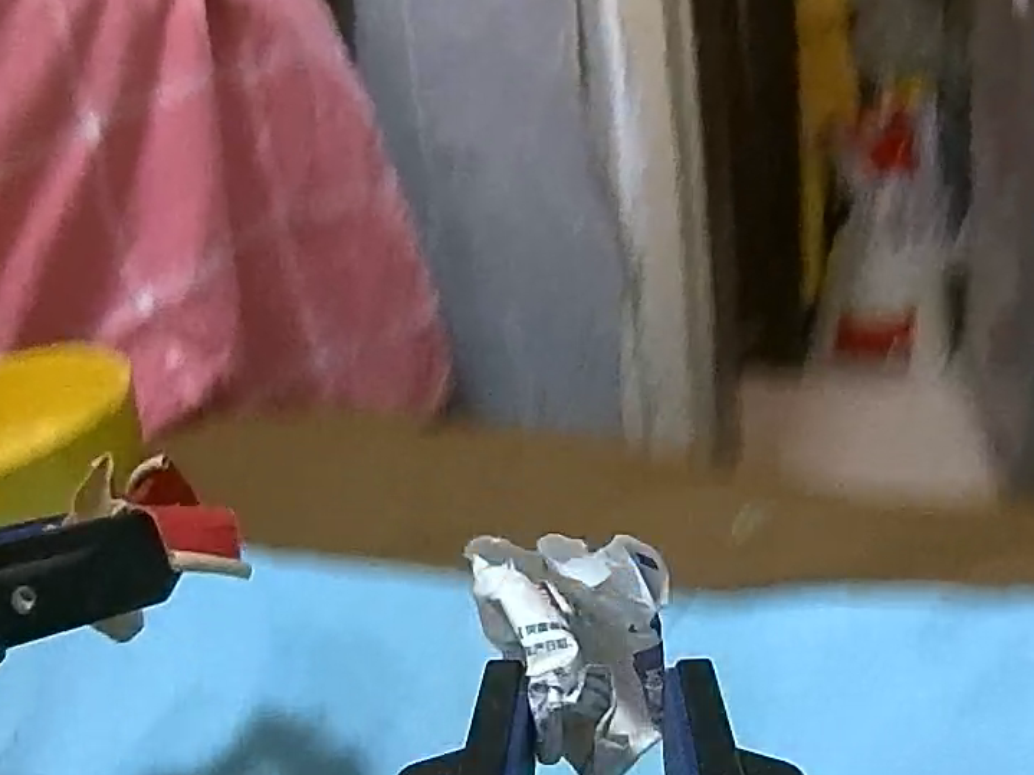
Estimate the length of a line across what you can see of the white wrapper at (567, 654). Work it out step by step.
Real span ≈ 3.3 cm
Edge pixels: (567, 538), (567, 761)
Span in the image = 761 - 538 = 223 px
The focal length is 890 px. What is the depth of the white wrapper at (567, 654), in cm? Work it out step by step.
Distance = focal length × real span / span in the image = 890 × 3.3 / 223 = 13.2 cm
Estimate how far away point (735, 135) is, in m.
1.375
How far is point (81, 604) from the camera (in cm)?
13.8
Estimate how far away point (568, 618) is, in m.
0.125
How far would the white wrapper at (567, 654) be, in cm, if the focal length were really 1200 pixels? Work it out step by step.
Distance = focal length × real span / span in the image = 1200 × 3.3 / 223 = 17.8 cm
